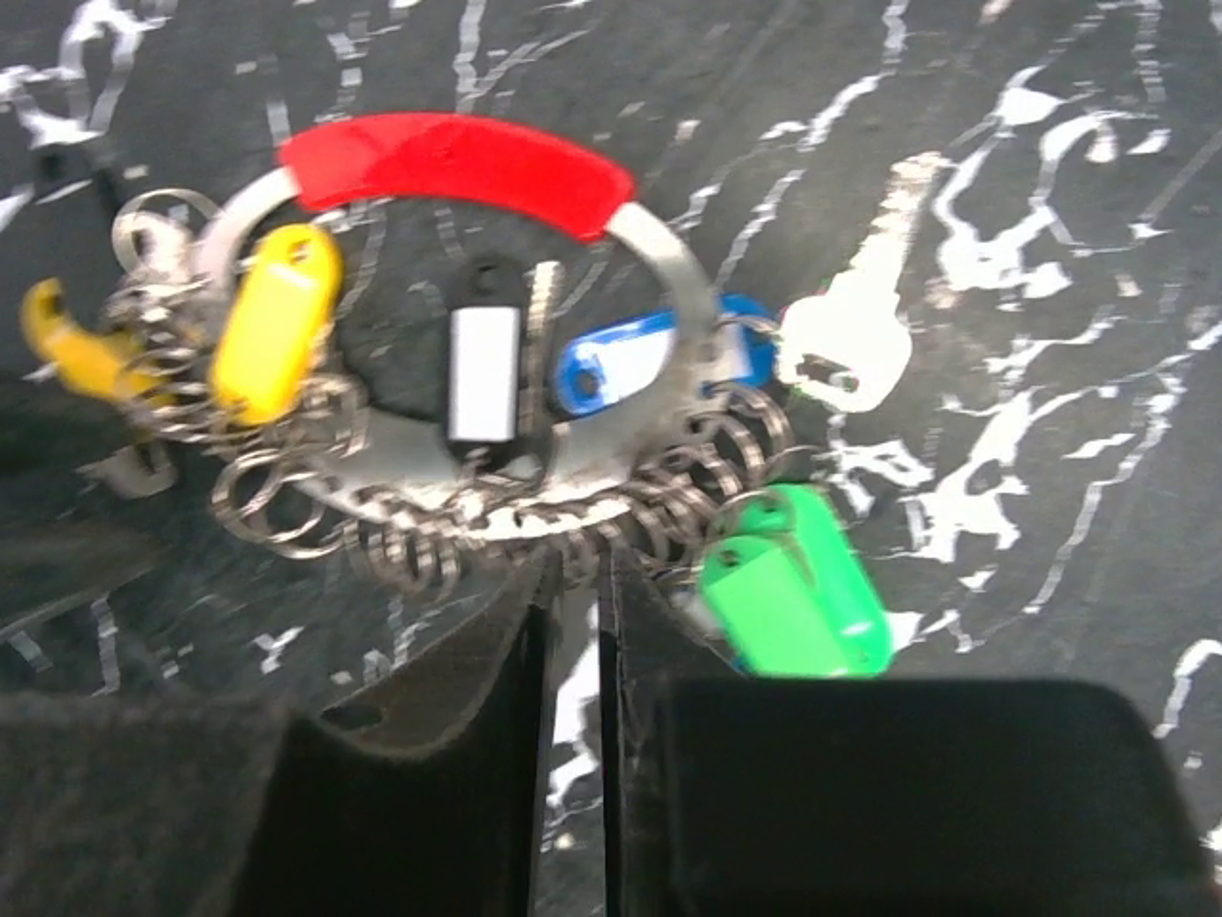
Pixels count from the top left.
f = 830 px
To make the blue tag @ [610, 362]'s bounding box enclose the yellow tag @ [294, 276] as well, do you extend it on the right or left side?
left
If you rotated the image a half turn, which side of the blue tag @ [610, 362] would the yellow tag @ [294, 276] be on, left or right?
right
